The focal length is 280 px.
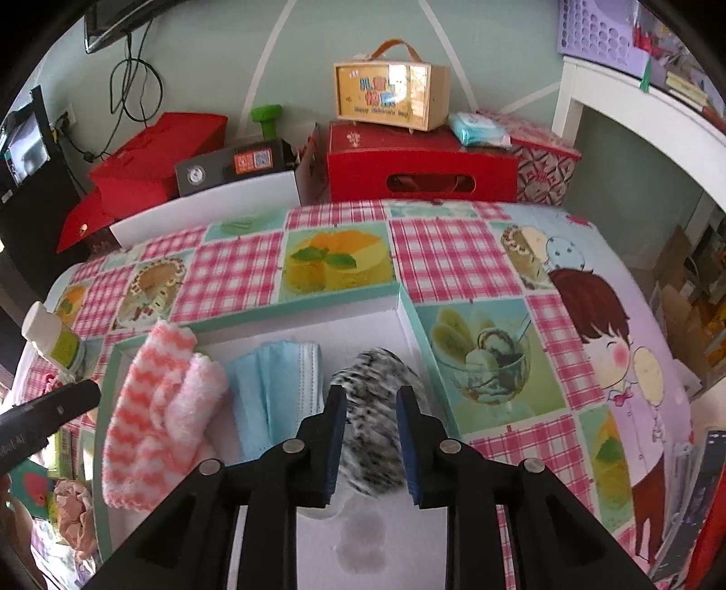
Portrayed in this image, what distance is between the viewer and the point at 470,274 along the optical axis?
263 millimetres

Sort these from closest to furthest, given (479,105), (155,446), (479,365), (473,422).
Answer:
1. (155,446)
2. (473,422)
3. (479,365)
4. (479,105)

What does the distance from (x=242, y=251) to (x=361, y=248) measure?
141mm

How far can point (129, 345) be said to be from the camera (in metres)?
0.199

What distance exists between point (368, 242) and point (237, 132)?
53.7 cm

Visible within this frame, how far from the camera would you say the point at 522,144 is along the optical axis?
38.2cm

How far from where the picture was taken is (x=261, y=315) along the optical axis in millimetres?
213

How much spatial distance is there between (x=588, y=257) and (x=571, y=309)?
111mm

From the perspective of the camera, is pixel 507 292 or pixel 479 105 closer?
pixel 507 292

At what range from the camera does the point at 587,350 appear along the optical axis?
0.205 meters

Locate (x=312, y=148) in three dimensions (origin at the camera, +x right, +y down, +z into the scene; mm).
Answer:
(-104, -323, 447)

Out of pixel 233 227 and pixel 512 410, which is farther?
pixel 233 227

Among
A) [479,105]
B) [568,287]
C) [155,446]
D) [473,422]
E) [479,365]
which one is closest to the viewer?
[155,446]

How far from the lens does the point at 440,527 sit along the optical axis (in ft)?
0.447

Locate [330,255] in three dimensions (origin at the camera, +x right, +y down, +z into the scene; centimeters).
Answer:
(-3.9, -6.7, 28.3)

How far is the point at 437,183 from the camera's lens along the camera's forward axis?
403 millimetres

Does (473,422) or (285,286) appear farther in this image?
(285,286)

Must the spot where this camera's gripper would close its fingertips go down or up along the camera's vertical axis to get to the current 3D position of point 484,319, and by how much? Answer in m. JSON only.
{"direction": "up", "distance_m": 0.037}

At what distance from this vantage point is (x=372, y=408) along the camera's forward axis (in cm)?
15.1

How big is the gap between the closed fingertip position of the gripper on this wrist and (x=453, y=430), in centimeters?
6.3

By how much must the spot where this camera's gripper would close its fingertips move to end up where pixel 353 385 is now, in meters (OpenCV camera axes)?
(-0.010, 0.002, 0.033)

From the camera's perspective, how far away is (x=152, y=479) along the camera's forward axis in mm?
113

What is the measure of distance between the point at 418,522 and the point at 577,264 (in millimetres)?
320

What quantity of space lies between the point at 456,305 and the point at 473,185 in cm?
28.8

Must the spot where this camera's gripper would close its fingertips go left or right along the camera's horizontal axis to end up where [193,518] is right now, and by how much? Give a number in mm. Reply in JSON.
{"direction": "left", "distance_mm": 42}

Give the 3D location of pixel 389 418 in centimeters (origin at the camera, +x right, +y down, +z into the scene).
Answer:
(1.2, 5.4, 14.8)

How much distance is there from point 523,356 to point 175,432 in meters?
0.270
